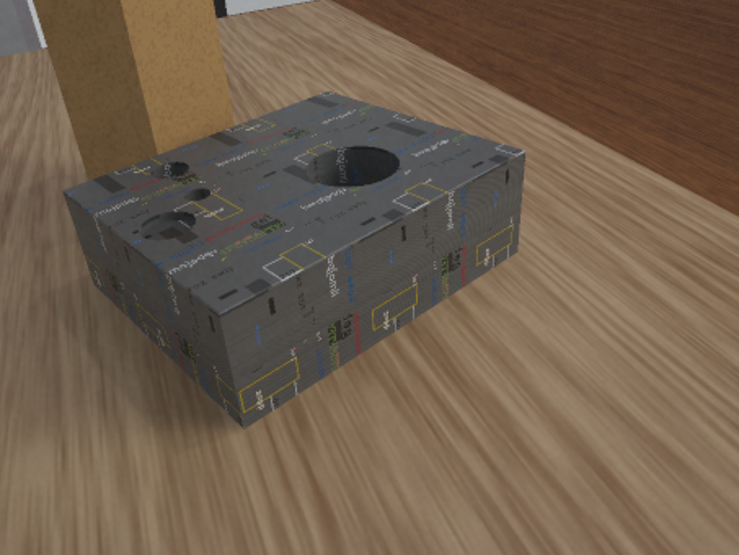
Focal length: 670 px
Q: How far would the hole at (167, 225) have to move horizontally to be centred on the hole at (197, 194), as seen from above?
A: 3 centimeters.
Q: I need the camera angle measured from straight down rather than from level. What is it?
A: 55 deg.
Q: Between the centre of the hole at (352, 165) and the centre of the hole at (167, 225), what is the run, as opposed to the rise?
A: 9 centimeters.
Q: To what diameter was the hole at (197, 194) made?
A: 1 centimeter.
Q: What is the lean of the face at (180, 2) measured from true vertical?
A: 0 deg.
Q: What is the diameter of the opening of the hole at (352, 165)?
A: 4 centimeters.
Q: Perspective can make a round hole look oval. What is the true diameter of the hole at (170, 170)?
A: 2 centimeters.
